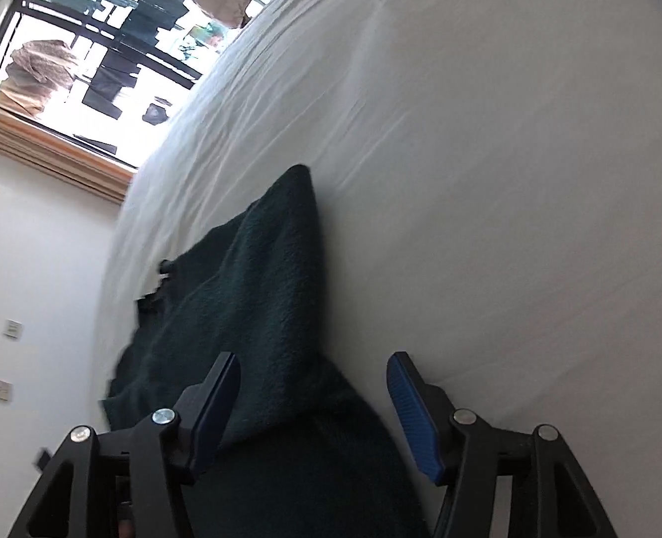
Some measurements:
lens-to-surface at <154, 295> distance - 35.8 centimetres.
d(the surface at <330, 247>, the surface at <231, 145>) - 28.3 centimetres.
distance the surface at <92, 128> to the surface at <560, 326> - 368.4 centimetres.
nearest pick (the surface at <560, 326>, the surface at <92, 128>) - The surface at <560, 326>.
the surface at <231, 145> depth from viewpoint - 38.2 centimetres.
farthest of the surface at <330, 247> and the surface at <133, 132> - The surface at <133, 132>.
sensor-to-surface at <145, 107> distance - 258.0 centimetres.
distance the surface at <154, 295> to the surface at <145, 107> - 339.8 centimetres.
